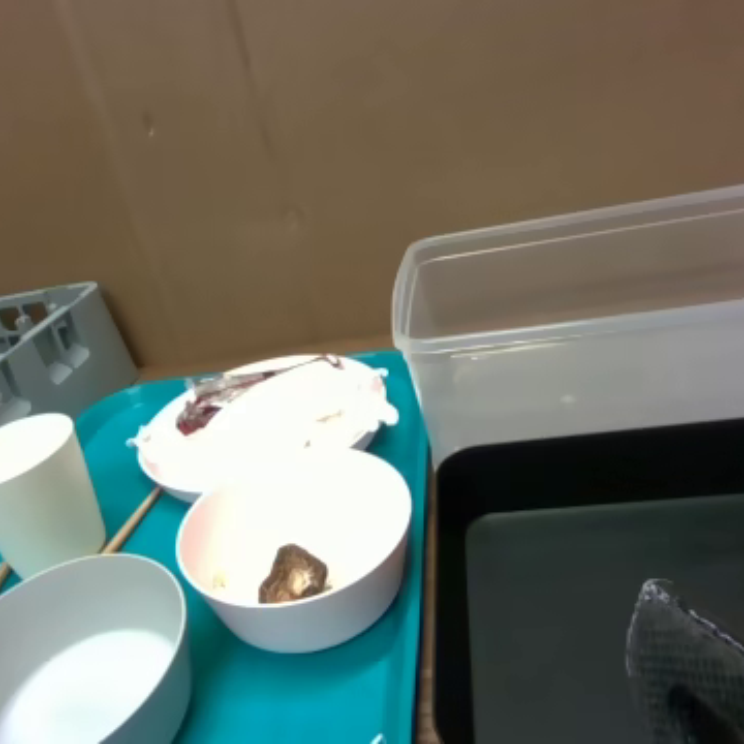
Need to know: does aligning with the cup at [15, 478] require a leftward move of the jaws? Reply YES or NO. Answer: YES
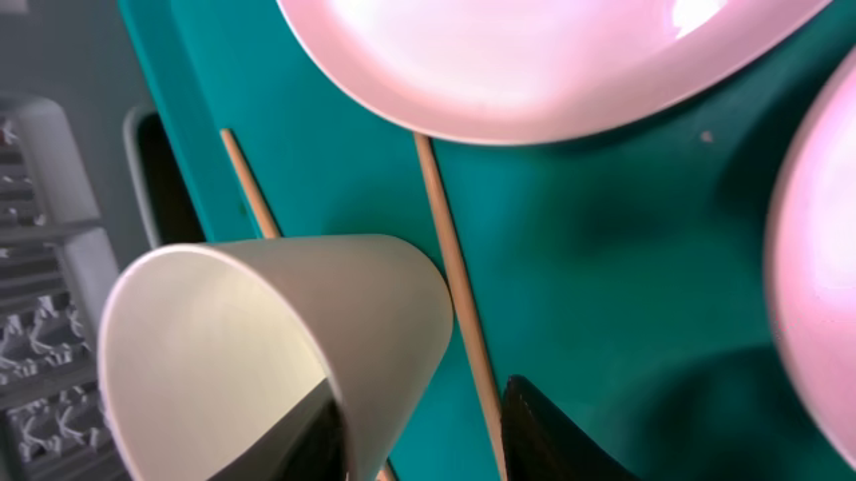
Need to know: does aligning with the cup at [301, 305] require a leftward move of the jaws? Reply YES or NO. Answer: YES
